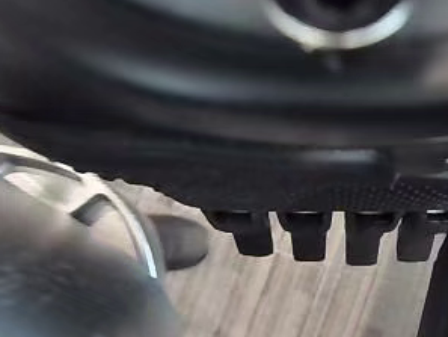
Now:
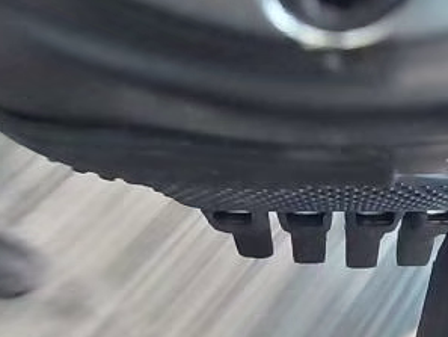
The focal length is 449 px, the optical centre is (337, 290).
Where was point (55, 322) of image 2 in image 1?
[236, 261]
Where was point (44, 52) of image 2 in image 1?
on the gripper
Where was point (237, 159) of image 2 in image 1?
on the gripper
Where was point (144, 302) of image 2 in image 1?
hidden
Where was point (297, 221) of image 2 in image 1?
on the gripper
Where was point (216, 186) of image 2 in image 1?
on the gripper
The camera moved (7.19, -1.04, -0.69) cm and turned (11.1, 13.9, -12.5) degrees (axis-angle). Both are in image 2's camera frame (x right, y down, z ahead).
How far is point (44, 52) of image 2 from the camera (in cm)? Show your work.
Match in image 1: it moves with the camera, so can't triangulate
Depth ≈ 4.8 cm
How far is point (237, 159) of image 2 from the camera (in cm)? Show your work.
Match in image 1: it moves with the camera, so can't triangulate
Depth ≈ 6.0 cm
